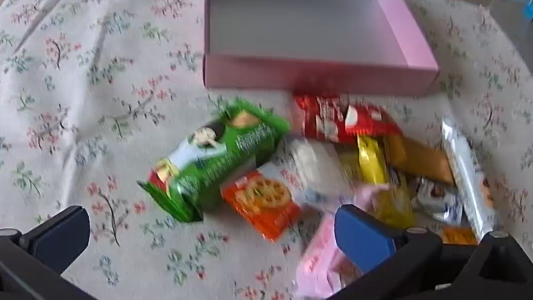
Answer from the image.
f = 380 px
Q: Longest visible extent of the green biscuit pack (mm)?
A: approximately 115 mm
Q: how far is it the pink box at (289, 23) to the silver wrapper at (471, 182)
Measure in mm.
A: approximately 272 mm
